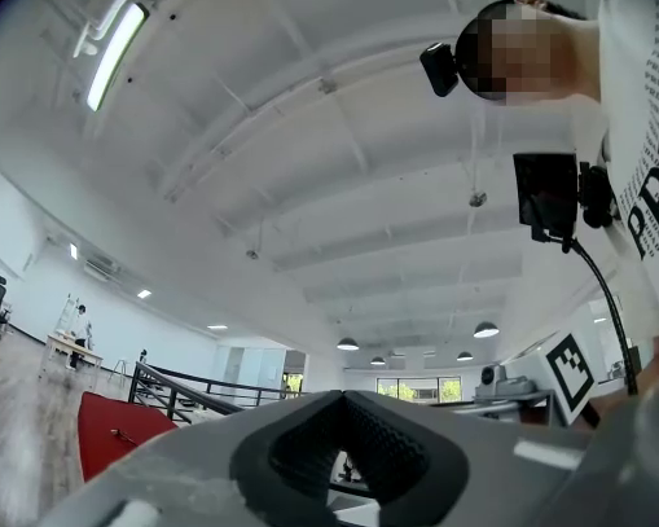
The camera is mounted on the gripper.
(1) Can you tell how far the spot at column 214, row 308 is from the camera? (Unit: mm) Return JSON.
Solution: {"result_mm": 3013}
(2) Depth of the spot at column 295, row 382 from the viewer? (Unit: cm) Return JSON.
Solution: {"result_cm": 547.2}
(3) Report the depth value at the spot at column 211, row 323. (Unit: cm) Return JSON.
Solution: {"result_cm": 605.0}
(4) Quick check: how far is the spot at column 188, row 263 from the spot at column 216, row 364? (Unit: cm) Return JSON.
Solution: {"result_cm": 539.0}
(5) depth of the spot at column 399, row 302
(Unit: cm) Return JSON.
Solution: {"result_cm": 479.1}
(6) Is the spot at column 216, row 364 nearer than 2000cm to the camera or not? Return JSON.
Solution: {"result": true}
